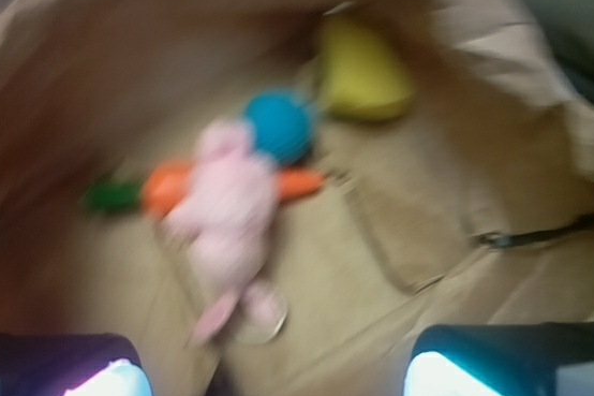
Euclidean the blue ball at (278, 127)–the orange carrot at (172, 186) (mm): 62
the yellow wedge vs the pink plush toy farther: yellow wedge
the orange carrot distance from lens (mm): 182
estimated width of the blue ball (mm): 33
